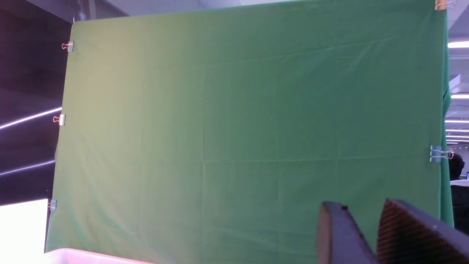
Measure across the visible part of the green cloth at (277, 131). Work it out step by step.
Actual size: about 97.6 cm
Endpoints: (59, 131), (444, 131)
Apparent size = 444 - 59 = 385 px
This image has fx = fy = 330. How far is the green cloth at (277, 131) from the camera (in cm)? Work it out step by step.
Distance from the camera = focal length * actual size / apparent size = 330 * 97.6 / 385 = 83.7 cm
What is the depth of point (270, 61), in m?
0.804
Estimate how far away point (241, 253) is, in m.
0.780
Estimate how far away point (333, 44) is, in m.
0.764
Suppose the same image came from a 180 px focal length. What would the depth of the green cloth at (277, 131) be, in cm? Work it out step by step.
Distance from the camera = focal length * actual size / apparent size = 180 * 97.6 / 385 = 45.6 cm
